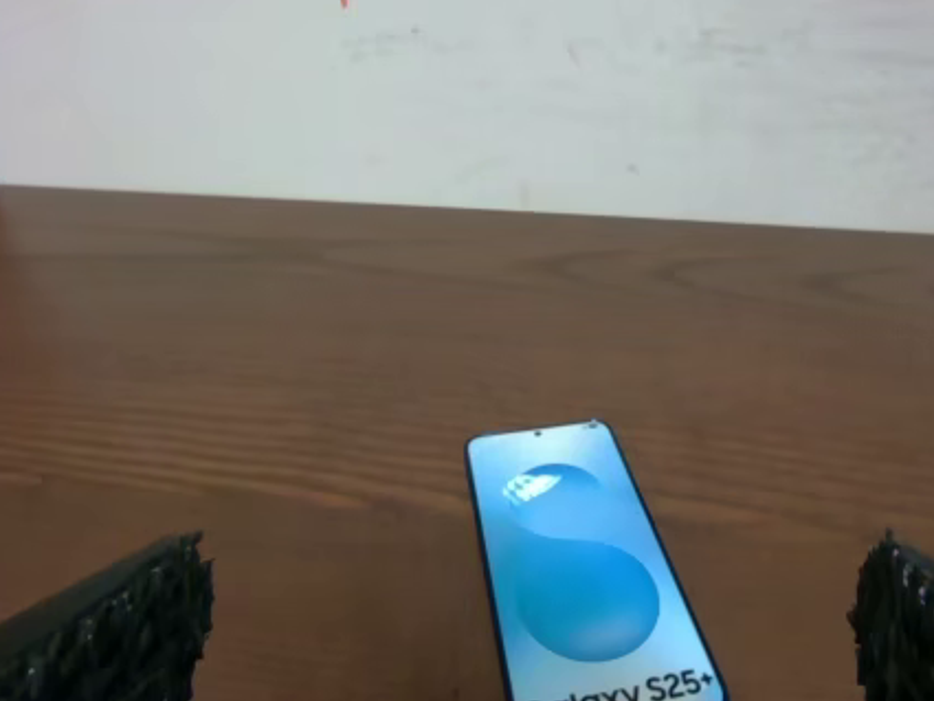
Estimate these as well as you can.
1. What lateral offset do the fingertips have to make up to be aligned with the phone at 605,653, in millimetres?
Right 25 mm
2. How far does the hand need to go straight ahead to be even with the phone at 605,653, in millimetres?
108 mm
